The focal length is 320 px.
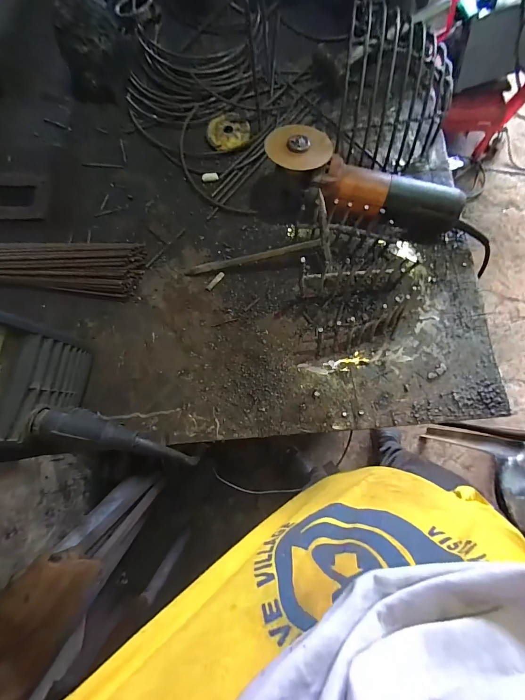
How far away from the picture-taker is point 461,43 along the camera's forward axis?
1147 millimetres

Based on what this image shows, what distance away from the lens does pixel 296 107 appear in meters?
0.54

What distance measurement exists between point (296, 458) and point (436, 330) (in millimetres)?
920

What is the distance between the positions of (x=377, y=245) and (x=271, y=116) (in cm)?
28.6

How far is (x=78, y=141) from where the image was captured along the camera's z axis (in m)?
0.54

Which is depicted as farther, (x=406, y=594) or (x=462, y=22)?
(x=462, y=22)

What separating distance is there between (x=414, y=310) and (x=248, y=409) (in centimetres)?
28.1

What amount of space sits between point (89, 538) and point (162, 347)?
0.67 meters

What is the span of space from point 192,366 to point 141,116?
17.31 inches

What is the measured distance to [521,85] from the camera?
4.111 feet

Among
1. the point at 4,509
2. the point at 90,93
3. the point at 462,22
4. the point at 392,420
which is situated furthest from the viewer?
the point at 462,22

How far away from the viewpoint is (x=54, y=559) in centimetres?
72.5

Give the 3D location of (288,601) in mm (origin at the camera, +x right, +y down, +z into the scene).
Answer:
(18, 174, 223)

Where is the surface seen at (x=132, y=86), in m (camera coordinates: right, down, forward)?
(-0.224, -0.454, 0.555)

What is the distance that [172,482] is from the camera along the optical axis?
46.15 inches

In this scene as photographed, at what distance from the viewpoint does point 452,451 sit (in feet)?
4.12

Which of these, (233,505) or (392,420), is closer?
(392,420)

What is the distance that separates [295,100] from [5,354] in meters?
0.57

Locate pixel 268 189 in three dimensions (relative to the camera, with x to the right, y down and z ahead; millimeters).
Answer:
(10, -258, 519)

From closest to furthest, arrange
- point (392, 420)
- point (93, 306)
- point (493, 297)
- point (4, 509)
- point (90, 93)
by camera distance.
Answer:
point (392, 420), point (93, 306), point (90, 93), point (4, 509), point (493, 297)

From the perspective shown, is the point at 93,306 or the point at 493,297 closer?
the point at 93,306

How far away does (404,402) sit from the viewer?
44.1 centimetres

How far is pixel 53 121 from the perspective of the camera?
54.6 cm
